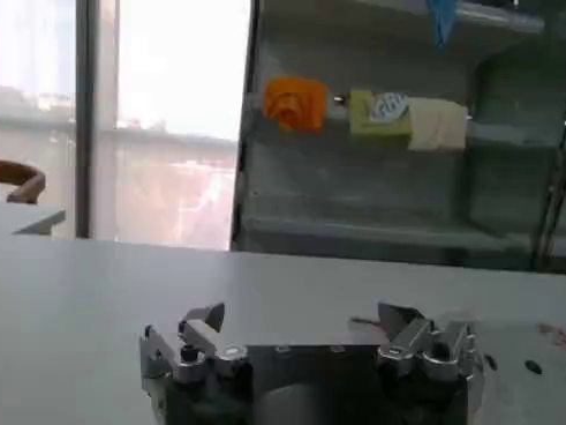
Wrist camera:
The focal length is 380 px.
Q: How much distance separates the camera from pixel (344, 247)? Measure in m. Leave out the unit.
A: 1.59
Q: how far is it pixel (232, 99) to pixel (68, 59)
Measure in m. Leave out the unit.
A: 0.72
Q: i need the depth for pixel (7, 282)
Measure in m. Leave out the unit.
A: 0.43
